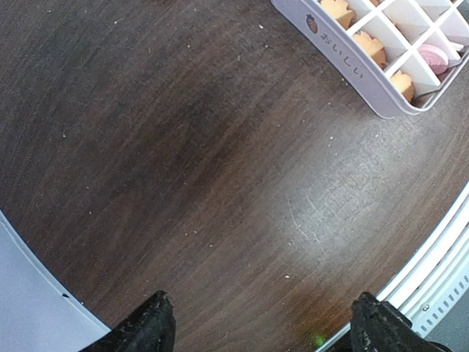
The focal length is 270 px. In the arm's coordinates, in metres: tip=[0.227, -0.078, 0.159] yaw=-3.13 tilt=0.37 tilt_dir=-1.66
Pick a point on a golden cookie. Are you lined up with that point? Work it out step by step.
Golden cookie: pixel (336, 8)
Where the gripper would land: (256, 218)
Error right in the image ~ 0.070 m
Error up in the image ~ 0.192 m
Image right, in the arm's axes = (cos(yaw), sin(yaw)) = (cos(-3.13), sin(-3.13)) = (-1.000, -0.012)
Image up, in the arm's axes = (-sin(yaw), cos(yaw)) = (0.012, -1.000)
Move = error right * image right + error up * image up = 0.070 * (-1.000, -0.012) + 0.192 * (0.012, -1.000) = (-0.068, -0.193) m
Target = tip + move = (0.227, -0.078) + (-0.068, -0.193) = (0.159, -0.271) m
Distance to move = sqrt((-0.068)**2 + (-0.193)**2) = 0.205 m
Lined up (within 0.02 m)? 0.205 >= 0.02, so no
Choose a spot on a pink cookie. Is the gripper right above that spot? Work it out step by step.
Pink cookie: pixel (435, 56)
Where the gripper would land: (256, 218)
Error right in the image ~ 0.167 m
Error up in the image ~ 0.155 m
Image right, in the arm's axes = (cos(yaw), sin(yaw)) = (cos(-3.13), sin(-3.13)) = (-1.000, -0.012)
Image up, in the arm's axes = (-sin(yaw), cos(yaw)) = (0.012, -1.000)
Move = error right * image right + error up * image up = 0.167 * (-1.000, -0.012) + 0.155 * (0.012, -1.000) = (-0.165, -0.157) m
Target = tip + move = (0.227, -0.078) + (-0.165, -0.157) = (0.062, -0.235) m
Distance to move = sqrt((-0.165)**2 + (-0.157)**2) = 0.228 m
Lined up (within 0.02 m)? 0.228 >= 0.02, so no
